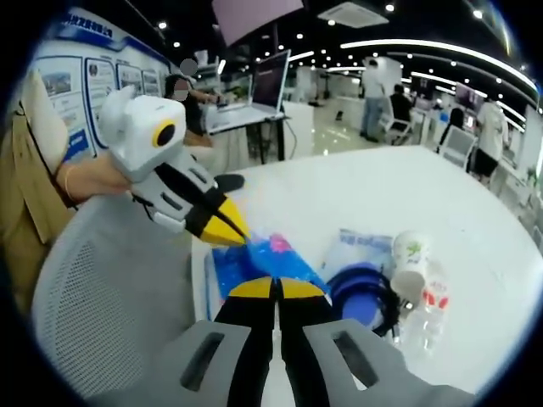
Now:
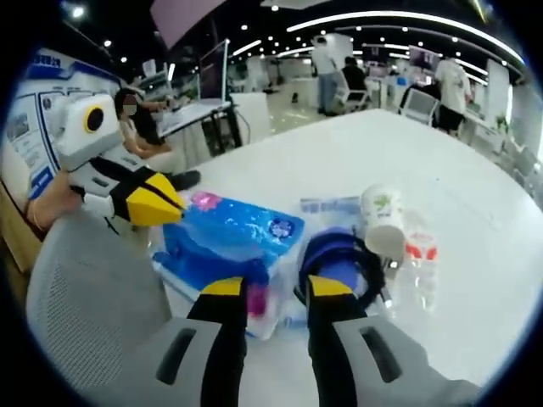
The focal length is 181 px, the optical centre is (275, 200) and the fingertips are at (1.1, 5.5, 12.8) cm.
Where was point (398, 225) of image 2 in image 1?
[422, 273]
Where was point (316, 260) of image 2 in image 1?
[345, 290]
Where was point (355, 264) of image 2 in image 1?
[377, 299]
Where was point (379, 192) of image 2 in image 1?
[412, 239]
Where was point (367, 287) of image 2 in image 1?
[382, 321]
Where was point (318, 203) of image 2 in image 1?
[356, 236]
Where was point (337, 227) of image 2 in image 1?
[368, 263]
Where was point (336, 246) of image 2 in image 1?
[365, 280]
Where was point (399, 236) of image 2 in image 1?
[420, 283]
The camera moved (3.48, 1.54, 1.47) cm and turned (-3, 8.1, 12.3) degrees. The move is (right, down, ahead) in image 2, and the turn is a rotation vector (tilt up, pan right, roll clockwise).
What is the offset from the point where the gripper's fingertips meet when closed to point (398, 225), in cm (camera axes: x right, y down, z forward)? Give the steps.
Match in image 1: (422, 273)
Lens distortion: too large to triangulate
Estimated depth ≈ 17.0 cm
Right of the camera ≈ 14.0 cm
Down from the camera ≈ 2.9 cm
From the fingertips = (right, down, depth) − fingertips = (14.0, 2.9, 17.0) − (1.1, 5.5, 12.8) = (12.9, -2.6, 4.2) cm
Would closing now pinch that exact spot? no
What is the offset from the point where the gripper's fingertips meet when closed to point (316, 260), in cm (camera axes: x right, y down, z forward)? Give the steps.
Match in image 1: (345, 290)
Lens distortion: too large to triangulate
Estimated depth ≈ 20.5 cm
Right of the camera ≈ 4.9 cm
Down from the camera ≈ 7.3 cm
From the fingertips = (right, down, depth) − fingertips = (4.9, 7.3, 20.5) − (1.1, 5.5, 12.8) = (3.8, 1.8, 7.7) cm
Would closing now pinch that exact spot? no
